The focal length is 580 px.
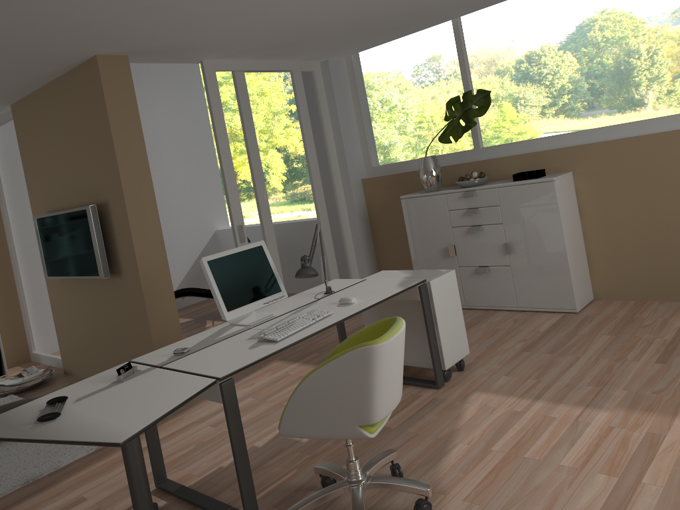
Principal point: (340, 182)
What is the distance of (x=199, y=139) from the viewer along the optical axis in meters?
8.32

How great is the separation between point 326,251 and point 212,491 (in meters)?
3.20

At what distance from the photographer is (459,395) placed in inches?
139

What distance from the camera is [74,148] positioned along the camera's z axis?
478cm

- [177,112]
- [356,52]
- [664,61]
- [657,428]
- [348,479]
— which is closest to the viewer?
[348,479]

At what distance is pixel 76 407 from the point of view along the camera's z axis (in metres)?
2.47

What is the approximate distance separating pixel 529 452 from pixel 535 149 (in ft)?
9.71

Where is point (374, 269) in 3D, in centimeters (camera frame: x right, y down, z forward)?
(37, 95, 638)

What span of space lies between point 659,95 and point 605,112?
40cm

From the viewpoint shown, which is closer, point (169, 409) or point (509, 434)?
point (169, 409)

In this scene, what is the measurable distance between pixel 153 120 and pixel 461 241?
15.2 ft

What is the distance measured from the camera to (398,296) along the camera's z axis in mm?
3772

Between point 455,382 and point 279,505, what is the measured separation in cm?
146

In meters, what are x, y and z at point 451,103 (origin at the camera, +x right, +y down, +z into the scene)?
(1.03, -0.72, 5.36)

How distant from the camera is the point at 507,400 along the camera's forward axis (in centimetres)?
335

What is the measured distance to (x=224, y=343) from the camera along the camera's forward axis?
304 centimetres

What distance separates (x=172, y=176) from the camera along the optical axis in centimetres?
793

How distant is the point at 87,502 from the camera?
306 centimetres

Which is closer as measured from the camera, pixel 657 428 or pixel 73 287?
pixel 657 428

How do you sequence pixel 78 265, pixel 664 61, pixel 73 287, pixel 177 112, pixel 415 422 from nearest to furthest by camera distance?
pixel 415 422
pixel 664 61
pixel 78 265
pixel 73 287
pixel 177 112

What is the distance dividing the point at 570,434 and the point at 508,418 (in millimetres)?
355

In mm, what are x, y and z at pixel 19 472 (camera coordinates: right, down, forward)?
(-1920, 1736, 3502)

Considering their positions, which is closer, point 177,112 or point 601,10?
point 601,10
